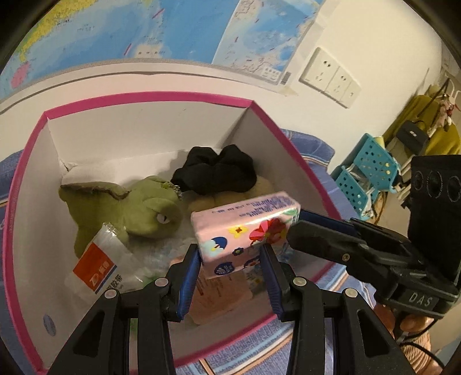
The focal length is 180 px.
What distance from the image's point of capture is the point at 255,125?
0.243 meters

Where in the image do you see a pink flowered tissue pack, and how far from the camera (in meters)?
(244, 230), 0.106 meters

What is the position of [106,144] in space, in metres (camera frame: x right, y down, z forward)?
(-0.167, -0.078, 0.186)

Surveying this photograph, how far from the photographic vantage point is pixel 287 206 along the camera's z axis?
11.2 cm

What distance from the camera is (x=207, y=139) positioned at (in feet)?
0.897

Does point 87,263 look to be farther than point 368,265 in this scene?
Yes

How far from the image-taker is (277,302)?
0.072 metres

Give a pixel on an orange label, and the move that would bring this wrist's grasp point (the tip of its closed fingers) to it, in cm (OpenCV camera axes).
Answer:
[98, 265], offset (-11.2, 1.8, -1.8)

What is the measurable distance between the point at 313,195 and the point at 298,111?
9.84 inches

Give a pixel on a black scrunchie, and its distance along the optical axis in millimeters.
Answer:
(216, 170), 196 millimeters

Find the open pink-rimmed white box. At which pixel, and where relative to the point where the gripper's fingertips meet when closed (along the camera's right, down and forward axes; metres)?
(149, 97), offset (-0.094, -0.158, 0.035)

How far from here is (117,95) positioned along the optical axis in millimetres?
141

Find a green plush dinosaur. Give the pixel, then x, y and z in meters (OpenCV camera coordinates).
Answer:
(121, 207), at (-0.097, 0.005, 0.137)

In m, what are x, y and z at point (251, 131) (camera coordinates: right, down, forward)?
(0.031, -0.108, 0.253)

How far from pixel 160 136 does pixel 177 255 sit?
0.163m

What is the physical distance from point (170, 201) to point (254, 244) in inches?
3.43

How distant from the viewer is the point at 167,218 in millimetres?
156

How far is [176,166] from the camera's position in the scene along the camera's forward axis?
0.254 m

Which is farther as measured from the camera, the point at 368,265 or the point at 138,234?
the point at 138,234

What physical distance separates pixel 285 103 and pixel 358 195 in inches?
25.29

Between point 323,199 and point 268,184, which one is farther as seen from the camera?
point 268,184

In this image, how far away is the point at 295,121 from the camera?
1.198ft

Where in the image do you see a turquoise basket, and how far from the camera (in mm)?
[366,173], 642 mm
